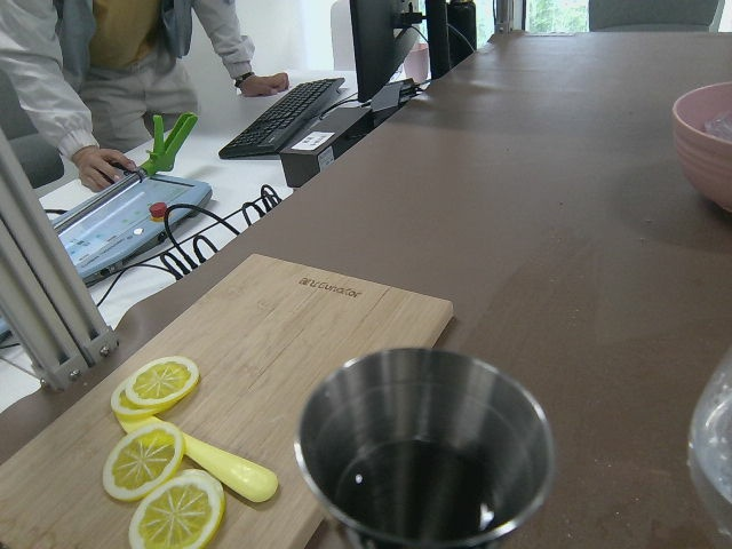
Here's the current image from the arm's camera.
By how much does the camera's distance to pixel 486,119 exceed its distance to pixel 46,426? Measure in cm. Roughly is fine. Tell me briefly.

It's 41cm farther away.

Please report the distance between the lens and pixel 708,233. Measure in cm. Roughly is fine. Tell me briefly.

Close to 53cm.

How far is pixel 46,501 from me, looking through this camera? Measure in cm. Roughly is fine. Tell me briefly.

Somewhere near 37cm.

